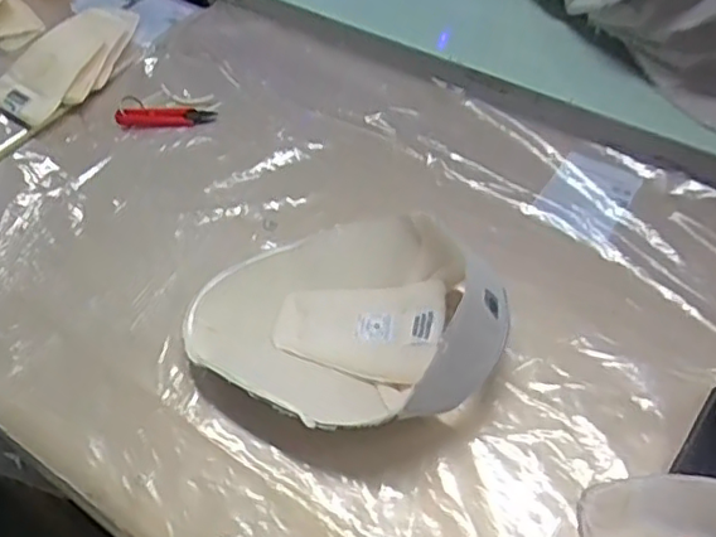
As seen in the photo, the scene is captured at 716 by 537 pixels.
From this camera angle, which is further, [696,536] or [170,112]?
[170,112]

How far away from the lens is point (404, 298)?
595mm

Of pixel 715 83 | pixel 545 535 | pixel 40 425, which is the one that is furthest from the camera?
pixel 715 83

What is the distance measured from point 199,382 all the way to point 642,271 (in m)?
0.366

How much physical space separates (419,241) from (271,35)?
15.07 inches

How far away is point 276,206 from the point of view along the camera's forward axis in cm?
68.6

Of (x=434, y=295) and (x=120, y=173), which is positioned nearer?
(x=434, y=295)

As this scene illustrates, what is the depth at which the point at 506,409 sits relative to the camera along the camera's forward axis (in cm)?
54.7

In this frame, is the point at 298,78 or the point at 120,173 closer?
the point at 120,173

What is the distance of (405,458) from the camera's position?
0.535 m

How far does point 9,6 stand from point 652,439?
2.795ft

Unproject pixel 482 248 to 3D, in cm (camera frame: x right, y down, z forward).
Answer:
(10.6, -1.7, 63.8)

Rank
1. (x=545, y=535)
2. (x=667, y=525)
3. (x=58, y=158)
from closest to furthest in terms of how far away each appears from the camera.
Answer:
(x=667, y=525) → (x=545, y=535) → (x=58, y=158)

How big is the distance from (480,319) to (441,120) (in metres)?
0.326

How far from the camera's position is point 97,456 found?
54.7 cm

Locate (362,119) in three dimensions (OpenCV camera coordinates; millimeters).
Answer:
(4, -150, 752)

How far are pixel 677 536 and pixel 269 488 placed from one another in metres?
0.264

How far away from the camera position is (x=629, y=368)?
56.5cm

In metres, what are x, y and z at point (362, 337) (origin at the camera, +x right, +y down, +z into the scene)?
(0.003, 0.052, 0.571)

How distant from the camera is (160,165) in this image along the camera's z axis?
2.453 feet

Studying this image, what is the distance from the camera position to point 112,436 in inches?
21.88

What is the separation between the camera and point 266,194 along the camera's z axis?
70.2cm

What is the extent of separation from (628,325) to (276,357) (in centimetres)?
27.6
